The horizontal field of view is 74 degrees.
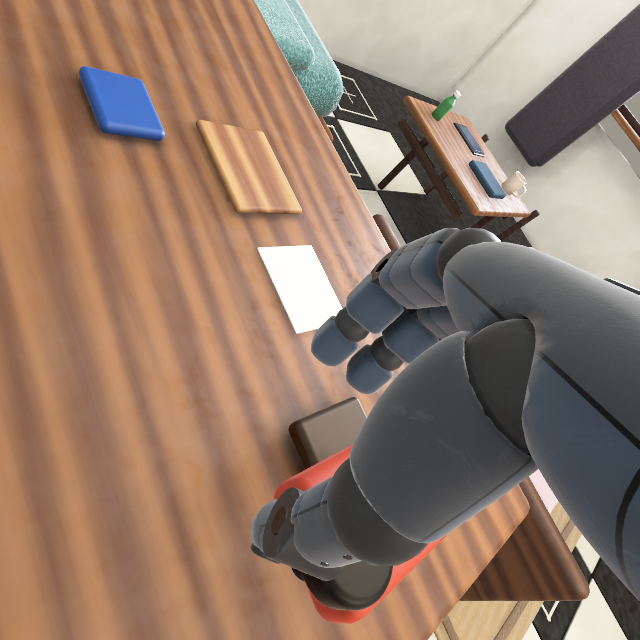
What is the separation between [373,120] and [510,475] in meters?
3.167

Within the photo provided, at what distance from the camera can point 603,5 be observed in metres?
3.047

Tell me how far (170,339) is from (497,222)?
347.6 centimetres

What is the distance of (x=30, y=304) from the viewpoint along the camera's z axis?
0.370m

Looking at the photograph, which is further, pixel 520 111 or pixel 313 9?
pixel 520 111

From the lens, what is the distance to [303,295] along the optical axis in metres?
0.570

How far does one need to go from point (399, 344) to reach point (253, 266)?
41.1cm

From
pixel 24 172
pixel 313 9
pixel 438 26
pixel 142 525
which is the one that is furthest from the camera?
pixel 438 26

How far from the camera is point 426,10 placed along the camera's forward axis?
298.2 cm

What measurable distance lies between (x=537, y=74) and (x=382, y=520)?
4.265 m

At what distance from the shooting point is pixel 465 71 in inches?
149.23

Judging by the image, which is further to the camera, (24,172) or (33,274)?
(24,172)

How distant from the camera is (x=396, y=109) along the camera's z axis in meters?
3.286

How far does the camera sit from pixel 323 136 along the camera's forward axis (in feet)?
2.657

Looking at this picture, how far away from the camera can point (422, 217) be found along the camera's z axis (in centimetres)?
263.8

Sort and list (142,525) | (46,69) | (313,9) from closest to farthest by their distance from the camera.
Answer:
(142,525)
(46,69)
(313,9)

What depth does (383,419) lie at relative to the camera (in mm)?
79

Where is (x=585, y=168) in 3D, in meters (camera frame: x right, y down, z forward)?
(2.057, -1.174, 3.275)

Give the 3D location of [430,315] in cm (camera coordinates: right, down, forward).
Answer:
(3.8, -0.2, 14.4)

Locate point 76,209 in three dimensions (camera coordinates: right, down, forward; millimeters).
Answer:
(-252, -115, 438)

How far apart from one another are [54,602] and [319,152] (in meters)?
0.719

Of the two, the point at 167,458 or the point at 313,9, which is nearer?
the point at 167,458

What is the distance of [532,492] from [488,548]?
432 millimetres
